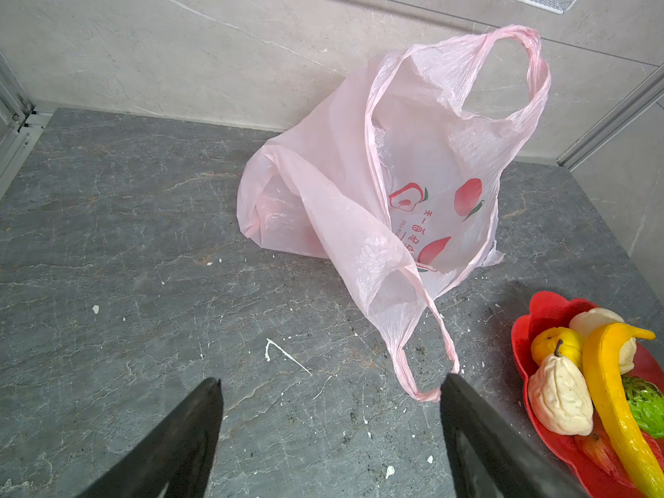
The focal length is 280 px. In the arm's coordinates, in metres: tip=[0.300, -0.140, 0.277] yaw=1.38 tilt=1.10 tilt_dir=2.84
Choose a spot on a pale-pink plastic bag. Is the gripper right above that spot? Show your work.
Pale-pink plastic bag: at (331, 142)
Where the gripper would land: (279, 433)
Offset right in the picture ≈ 0.031 m
Offset up in the picture ≈ 0.312 m
Picture right, in the arm's axes = (cos(yaw), sin(yaw)) = (cos(1.38), sin(1.38)) = (0.190, 0.982)
Picture up, in the arm's axes = (-sin(yaw), cos(yaw)) = (-0.982, 0.190)
Move = offset right × picture right + offset up × picture up = 0.031 × (0.190, 0.982) + 0.312 × (-0.982, 0.190) = (-0.300, 0.090) m
New position = tip + move = (0.300, -0.140) + (-0.300, 0.090) = (0.000, -0.050) m
Length of the move = √((-0.300)² + 0.090²) = 0.313 m
Lined up (within 0.02 m)? 0.313 ≥ 0.02, so no
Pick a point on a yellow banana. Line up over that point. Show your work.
Yellow banana: at (613, 388)
Where the gripper would land: (279, 433)
Offset right in the picture ≈ 0.373 m
Offset up in the picture ≈ 0.036 m
Picture right, in the arm's axes = (cos(yaw), sin(yaw)) = (cos(1.38), sin(1.38)) = (0.190, 0.982)
Picture up, in the arm's axes = (-sin(yaw), cos(yaw)) = (-0.982, 0.190)
Move = offset right × picture right + offset up × picture up = 0.373 × (0.190, 0.982) + 0.036 × (-0.982, 0.190) = (0.036, 0.373) m
New position = tip + move = (0.300, -0.140) + (0.036, 0.373) = (0.336, 0.233) m
Length of the move = √(0.036² + 0.373²) = 0.375 m
Lined up to begin with (within 0.02 m)? 0.375 ≥ 0.02, so no
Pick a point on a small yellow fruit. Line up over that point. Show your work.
Small yellow fruit: at (555, 342)
Where the gripper would land: (279, 433)
Offset right in the picture ≈ 0.369 m
Offset up in the picture ≈ 0.097 m
Picture right, in the arm's axes = (cos(yaw), sin(yaw)) = (cos(1.38), sin(1.38)) = (0.190, 0.982)
Picture up, in the arm's axes = (-sin(yaw), cos(yaw)) = (-0.982, 0.190)
Move = offset right × picture right + offset up × picture up = 0.369 × (0.190, 0.982) + 0.097 × (-0.982, 0.190) = (-0.025, 0.381) m
New position = tip + move = (0.300, -0.140) + (-0.025, 0.381) = (0.275, 0.241) m
Length of the move = √((-0.025)² + 0.381²) = 0.382 m
Lined up to begin with (within 0.02 m)? 0.382 ≥ 0.02, so no
